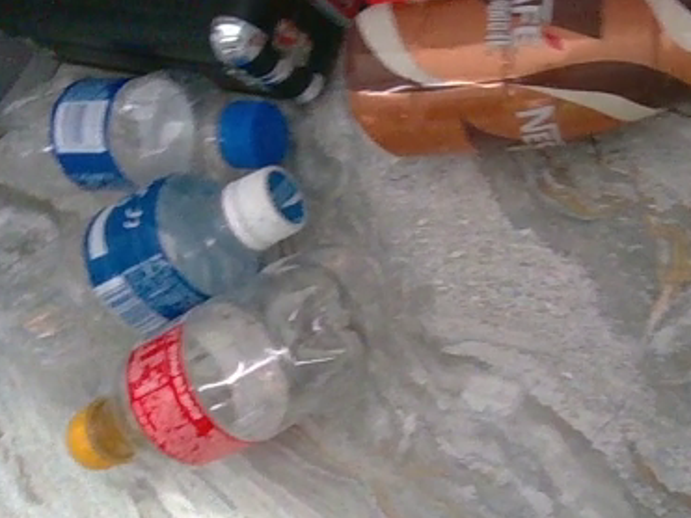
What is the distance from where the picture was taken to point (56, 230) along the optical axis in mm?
447

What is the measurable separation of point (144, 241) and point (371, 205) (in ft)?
0.316

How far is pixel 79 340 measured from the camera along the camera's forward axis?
41.1 cm

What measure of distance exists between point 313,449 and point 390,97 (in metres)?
0.153

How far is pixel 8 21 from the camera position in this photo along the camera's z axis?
1.316 ft

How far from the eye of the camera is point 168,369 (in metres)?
0.283

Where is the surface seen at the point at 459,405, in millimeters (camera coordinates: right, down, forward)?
(45, 57, 280)

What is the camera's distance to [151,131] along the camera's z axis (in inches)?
13.47

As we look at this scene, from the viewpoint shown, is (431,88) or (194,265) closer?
(431,88)

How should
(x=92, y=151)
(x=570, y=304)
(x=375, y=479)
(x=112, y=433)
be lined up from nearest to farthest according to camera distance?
1. (x=570, y=304)
2. (x=375, y=479)
3. (x=112, y=433)
4. (x=92, y=151)

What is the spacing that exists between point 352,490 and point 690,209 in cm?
17.2

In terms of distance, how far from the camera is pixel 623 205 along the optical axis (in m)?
0.261

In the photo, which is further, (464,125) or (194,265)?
(194,265)

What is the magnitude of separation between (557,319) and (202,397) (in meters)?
0.136

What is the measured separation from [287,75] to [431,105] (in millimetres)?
98

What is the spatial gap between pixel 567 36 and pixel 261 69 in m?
0.138

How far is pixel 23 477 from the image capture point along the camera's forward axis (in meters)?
0.416

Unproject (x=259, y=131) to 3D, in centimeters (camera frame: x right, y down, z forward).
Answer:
(-3.7, -5.6, 32.9)

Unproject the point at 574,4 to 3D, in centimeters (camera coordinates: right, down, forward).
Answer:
(7.4, -8.3, 23.2)

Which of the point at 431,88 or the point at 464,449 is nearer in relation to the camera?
the point at 431,88

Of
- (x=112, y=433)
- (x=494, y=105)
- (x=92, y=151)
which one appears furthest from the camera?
(x=92, y=151)

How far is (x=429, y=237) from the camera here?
0.304m

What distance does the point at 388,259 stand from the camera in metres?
0.313
